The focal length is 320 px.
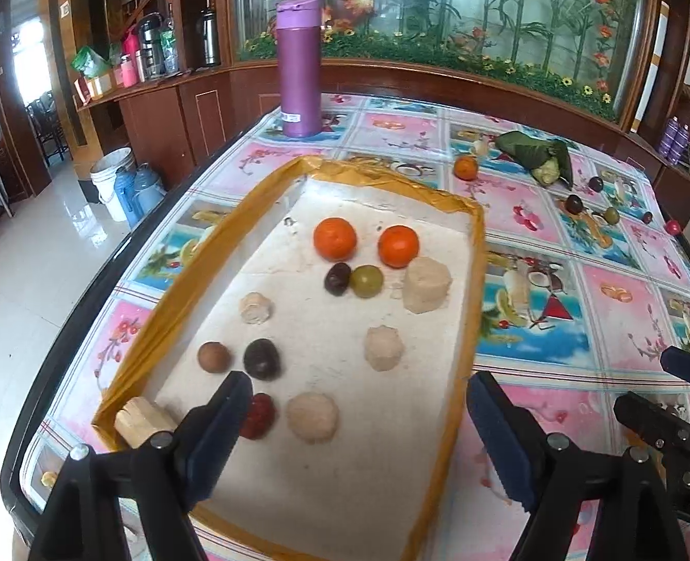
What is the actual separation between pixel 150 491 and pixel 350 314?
18.9 cm

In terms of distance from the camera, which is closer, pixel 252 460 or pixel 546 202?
pixel 252 460

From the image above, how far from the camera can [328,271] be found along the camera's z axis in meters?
0.26

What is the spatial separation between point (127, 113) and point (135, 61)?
11.68 inches

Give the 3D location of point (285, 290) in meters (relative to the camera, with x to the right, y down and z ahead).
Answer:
(-0.047, 0.007, 0.245)

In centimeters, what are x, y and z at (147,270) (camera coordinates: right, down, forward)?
(-18.7, -1.1, 25.9)

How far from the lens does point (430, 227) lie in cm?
29.4

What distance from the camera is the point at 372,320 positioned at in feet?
0.75

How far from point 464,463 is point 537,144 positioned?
447 mm

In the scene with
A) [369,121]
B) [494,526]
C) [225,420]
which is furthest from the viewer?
[369,121]

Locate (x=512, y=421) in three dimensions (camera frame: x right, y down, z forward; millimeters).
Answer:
(47, 40, 75)

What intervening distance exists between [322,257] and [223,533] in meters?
0.22

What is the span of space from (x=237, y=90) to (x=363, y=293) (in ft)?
4.54

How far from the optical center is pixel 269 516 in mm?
137

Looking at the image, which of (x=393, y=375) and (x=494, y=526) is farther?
(x=393, y=375)

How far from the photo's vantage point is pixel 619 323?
0.22 meters

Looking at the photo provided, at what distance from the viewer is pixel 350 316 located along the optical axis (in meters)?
0.23

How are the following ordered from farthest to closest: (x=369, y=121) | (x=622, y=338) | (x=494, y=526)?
(x=369, y=121) → (x=622, y=338) → (x=494, y=526)

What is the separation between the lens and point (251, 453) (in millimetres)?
162

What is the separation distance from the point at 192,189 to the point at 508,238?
0.36m

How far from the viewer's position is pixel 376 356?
19.2cm

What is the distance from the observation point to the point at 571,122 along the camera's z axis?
0.95 meters

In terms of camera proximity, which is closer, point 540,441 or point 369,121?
point 540,441
